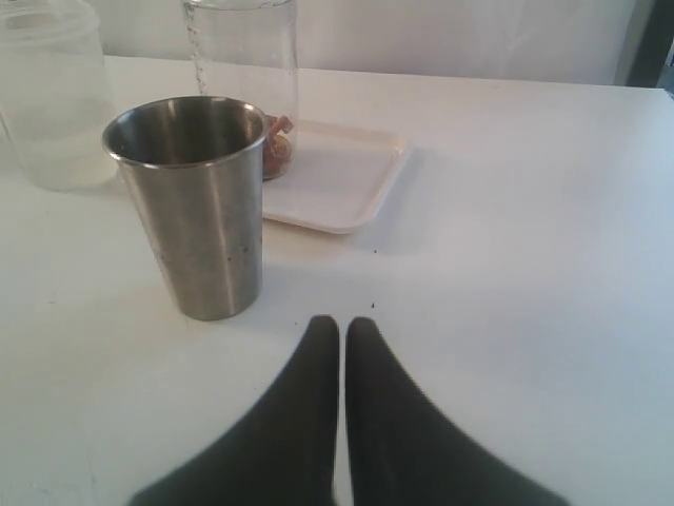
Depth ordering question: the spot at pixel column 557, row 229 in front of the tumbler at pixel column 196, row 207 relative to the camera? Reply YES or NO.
NO.
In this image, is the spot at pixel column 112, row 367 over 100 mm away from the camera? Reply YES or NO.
YES.
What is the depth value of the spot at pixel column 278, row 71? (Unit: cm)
Around 40.9 cm.
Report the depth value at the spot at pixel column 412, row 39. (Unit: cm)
Around 68.8 cm.
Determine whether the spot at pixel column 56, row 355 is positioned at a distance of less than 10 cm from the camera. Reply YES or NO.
NO.
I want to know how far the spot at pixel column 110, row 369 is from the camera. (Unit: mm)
Around 308 mm.
